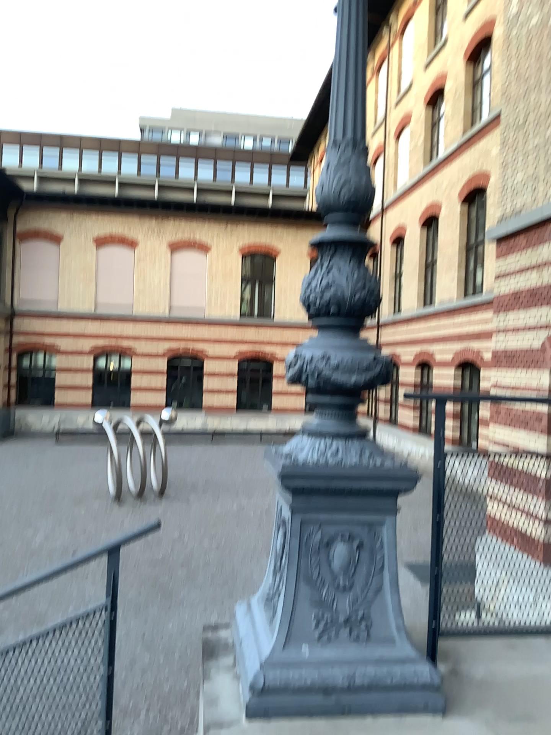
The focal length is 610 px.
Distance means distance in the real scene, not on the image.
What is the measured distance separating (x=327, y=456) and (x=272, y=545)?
1.53ft

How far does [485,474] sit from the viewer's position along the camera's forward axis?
7.44ft

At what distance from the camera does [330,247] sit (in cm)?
214

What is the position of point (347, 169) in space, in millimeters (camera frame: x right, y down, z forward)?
(257, -670, 2150)

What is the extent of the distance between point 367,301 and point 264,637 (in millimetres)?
1170

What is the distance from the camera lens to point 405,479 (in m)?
2.01

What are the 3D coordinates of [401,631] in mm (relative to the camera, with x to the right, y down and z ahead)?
(474, 1012, 2268)

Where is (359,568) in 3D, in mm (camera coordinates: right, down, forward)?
(278, 688, 2008)

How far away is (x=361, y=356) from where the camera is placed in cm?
202

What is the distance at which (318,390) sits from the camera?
2072 mm

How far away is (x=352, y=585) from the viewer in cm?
200

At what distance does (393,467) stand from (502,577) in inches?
27.7

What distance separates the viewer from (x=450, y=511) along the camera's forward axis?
225 centimetres

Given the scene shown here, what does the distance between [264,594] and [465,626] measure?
78cm

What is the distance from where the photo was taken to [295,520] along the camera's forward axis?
6.70 feet

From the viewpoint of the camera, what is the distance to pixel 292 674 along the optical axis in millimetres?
1866
